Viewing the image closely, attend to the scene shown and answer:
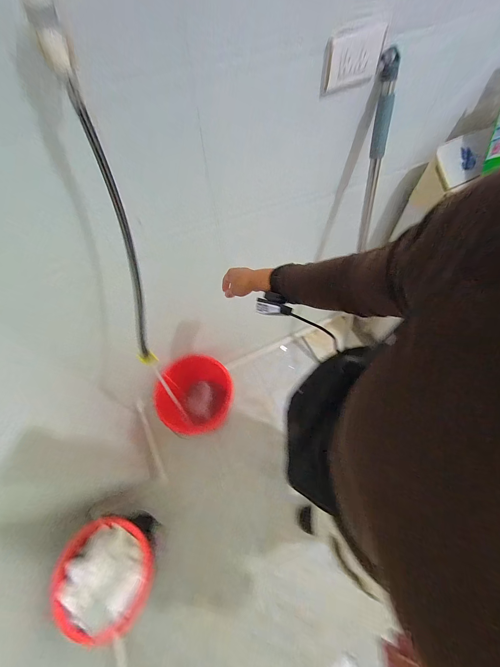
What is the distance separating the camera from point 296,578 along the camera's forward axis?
0.990 metres

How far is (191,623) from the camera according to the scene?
36.16 inches

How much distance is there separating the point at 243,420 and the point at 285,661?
0.782 meters

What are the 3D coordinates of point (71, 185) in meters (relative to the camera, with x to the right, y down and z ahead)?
(-0.324, -0.268, 0.477)

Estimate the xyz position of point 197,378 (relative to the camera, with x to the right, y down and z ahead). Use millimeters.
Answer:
(-243, 205, 1210)

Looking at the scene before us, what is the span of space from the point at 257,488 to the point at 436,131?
1.448m

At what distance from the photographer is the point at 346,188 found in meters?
0.760

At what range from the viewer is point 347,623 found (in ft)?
2.988

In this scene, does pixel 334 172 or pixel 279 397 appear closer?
pixel 334 172

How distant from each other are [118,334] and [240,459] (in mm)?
761

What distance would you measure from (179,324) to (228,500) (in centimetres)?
78.5

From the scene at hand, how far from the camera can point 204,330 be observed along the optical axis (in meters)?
1.224

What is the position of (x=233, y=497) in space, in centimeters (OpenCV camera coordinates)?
(-7.0, 70.8, 113.2)

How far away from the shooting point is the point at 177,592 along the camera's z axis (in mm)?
936

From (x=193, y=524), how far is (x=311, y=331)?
1.005 m

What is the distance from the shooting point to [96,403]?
1.045 m

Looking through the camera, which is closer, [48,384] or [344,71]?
[344,71]

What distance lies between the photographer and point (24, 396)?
0.845m

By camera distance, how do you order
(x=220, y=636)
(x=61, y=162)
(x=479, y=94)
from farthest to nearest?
1. (x=220, y=636)
2. (x=479, y=94)
3. (x=61, y=162)

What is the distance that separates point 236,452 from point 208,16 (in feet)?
4.287

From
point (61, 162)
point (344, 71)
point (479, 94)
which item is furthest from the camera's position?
point (479, 94)

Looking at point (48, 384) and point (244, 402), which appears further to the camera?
point (244, 402)

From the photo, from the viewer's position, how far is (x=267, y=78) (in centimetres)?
49.4
